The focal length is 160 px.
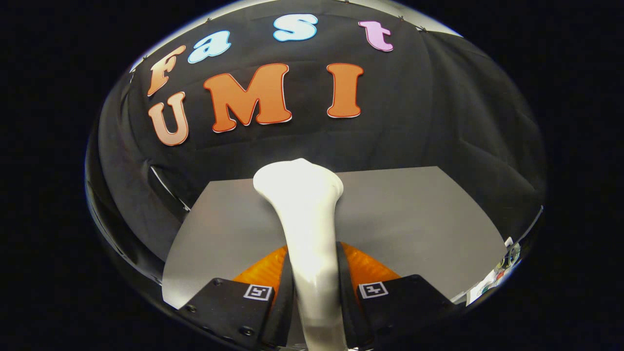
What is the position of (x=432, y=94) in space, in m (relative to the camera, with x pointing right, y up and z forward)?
(0.699, 0.604, 0.613)

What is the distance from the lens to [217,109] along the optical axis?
0.527 metres

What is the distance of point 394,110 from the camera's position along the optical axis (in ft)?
2.262

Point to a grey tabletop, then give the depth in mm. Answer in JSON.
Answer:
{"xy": [414, 219], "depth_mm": 171}

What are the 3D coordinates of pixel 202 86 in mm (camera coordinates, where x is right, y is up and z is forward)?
(-500, 482, 433)

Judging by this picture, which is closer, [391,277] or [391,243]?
[391,277]

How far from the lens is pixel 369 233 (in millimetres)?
161

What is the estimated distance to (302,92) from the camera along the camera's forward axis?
1.893 feet

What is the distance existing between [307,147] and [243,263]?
0.687m

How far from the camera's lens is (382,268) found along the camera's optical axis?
0.090 metres

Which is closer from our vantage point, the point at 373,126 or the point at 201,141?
the point at 201,141

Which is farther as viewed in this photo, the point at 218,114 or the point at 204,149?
the point at 204,149

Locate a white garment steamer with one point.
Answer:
[306, 214]

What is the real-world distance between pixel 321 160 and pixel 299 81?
0.461 m

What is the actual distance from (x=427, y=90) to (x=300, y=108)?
0.769 meters

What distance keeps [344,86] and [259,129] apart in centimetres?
44.6

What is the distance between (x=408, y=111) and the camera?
695 millimetres

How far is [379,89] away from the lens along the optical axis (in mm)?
615

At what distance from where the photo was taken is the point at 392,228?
16.4 cm
